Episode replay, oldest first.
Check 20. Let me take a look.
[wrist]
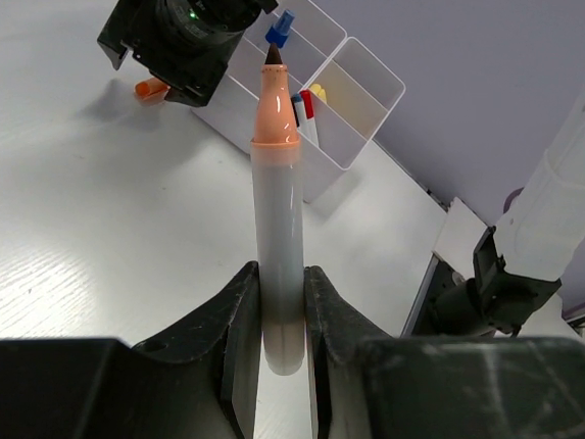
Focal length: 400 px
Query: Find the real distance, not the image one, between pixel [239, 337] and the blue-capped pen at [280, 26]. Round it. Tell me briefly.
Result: Straight-line distance, pixel [239, 337] to the blue-capped pen at [280, 26]: 0.42 m.
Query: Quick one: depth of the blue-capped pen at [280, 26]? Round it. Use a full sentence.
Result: The camera is separated from the blue-capped pen at [280, 26] by 0.44 m.
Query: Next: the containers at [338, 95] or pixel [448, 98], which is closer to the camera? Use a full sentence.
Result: Checking the containers at [338, 95] against pixel [448, 98], the one with less depth is the containers at [338, 95].
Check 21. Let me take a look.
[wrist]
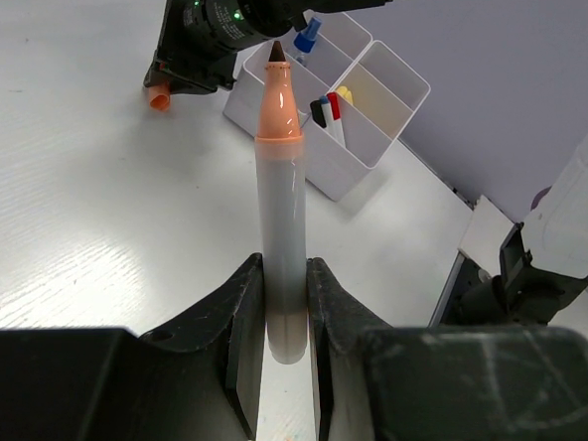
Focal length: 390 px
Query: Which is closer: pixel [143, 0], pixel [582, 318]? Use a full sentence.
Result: In this photo, of pixel [143, 0] and pixel [582, 318], the one closer to the camera is pixel [143, 0].
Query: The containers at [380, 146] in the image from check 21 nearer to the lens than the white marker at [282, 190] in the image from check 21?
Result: No
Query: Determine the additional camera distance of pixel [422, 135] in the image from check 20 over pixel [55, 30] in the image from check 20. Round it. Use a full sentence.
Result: With pixel [55, 30] in the image from check 20 set to zero depth, pixel [422, 135] in the image from check 20 sits at 0.27 m.
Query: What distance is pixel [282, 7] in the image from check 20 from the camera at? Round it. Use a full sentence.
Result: Looking through the camera, pixel [282, 7] in the image from check 20 is about 0.49 m away.
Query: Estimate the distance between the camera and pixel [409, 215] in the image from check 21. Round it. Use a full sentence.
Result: The image puts pixel [409, 215] in the image from check 21 at a depth of 0.55 m.
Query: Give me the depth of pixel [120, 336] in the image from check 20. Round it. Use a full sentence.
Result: Pixel [120, 336] in the image from check 20 is at a depth of 0.28 m.
